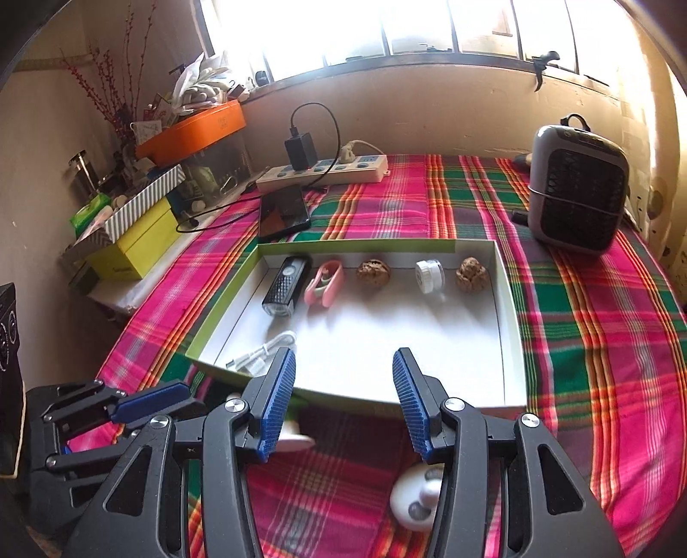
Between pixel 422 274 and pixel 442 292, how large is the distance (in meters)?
0.03

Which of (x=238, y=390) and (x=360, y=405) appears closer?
(x=360, y=405)

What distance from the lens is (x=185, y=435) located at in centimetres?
6.6

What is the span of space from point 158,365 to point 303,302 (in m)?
0.18

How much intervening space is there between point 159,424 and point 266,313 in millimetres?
185

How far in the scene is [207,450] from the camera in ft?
0.18

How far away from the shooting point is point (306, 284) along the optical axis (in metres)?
0.26

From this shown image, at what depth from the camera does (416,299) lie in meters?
0.22

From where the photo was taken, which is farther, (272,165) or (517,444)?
(272,165)

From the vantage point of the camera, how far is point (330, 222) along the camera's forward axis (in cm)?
33.8

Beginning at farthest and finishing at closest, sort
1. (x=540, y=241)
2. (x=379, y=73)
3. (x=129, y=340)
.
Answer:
(x=379, y=73) > (x=129, y=340) > (x=540, y=241)

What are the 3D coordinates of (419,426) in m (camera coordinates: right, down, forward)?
(0.025, 0.045, 0.075)

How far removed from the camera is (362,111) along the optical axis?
469 mm

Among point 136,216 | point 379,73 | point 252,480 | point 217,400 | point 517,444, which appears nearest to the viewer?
point 517,444

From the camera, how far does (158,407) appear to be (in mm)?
124

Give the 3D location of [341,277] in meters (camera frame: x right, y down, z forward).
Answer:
(0.000, -0.010, 0.245)

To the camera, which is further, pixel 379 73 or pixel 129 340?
pixel 379 73

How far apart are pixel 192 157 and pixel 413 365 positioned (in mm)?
577

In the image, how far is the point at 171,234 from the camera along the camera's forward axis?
0.44 meters

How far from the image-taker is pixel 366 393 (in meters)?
0.17

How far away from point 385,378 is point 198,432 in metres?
0.13

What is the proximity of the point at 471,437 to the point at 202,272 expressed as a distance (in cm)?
36.5

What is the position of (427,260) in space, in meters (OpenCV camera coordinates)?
(0.079, -0.025, 0.233)
